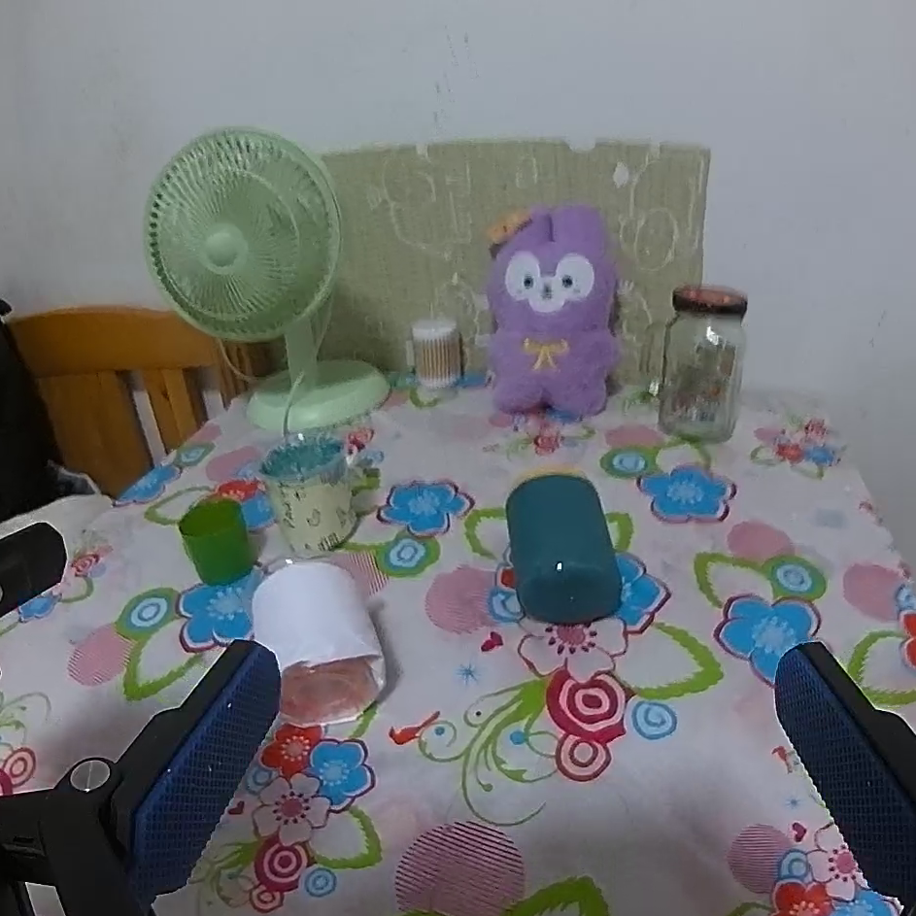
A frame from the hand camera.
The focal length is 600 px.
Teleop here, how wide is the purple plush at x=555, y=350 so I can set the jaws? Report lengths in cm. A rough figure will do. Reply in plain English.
The purple plush at x=555, y=350 is approximately 12 cm in width.

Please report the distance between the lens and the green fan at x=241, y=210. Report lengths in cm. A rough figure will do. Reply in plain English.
Seen from the camera, the green fan at x=241, y=210 lies at a depth of 46 cm.

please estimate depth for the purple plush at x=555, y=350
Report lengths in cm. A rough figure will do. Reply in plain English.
In camera coordinates, the purple plush at x=555, y=350 has a depth of 59 cm.

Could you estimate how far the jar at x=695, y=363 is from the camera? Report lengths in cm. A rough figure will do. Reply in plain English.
The range from the camera to the jar at x=695, y=363 is 53 cm.

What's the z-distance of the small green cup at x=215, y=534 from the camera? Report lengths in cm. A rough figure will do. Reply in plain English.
Relative to the camera, the small green cup at x=215, y=534 sits at a depth of 38 cm.

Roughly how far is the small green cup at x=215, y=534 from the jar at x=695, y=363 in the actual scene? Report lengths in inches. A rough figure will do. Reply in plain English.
Taking depth into account, the small green cup at x=215, y=534 and the jar at x=695, y=363 are 17 in apart.

